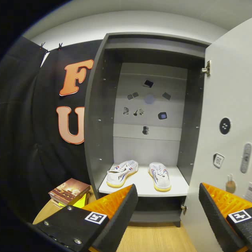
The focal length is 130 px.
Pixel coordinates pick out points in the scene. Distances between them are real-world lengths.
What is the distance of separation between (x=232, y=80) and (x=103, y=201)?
0.33 m

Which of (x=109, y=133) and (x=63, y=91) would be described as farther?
(x=63, y=91)

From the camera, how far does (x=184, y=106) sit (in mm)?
585

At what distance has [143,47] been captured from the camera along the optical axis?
1.160ft

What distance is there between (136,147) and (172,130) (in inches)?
8.30

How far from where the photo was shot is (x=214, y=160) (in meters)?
0.24

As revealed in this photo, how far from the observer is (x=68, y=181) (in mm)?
716

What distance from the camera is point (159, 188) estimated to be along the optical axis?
0.40 metres

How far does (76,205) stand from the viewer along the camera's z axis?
53.8 centimetres

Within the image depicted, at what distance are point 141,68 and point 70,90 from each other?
1.825 feet

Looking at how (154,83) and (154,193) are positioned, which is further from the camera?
(154,83)

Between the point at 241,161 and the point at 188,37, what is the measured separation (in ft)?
1.51

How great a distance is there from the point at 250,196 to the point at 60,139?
1081mm

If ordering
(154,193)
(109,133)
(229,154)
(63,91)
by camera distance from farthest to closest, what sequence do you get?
(63,91)
(109,133)
(154,193)
(229,154)

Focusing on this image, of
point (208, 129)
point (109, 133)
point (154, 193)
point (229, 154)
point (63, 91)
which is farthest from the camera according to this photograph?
point (63, 91)

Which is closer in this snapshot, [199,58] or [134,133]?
[199,58]

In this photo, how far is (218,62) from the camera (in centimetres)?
24.2

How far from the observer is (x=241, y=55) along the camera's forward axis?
0.15 metres

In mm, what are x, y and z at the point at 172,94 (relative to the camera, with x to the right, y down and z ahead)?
(226, -190, 621)

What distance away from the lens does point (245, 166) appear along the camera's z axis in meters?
0.14

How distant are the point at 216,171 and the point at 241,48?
33.4 cm

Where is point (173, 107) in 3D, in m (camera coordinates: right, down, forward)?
(0.233, -0.108, 0.622)

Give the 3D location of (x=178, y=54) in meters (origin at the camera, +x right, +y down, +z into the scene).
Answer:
(0.150, -0.279, 0.347)
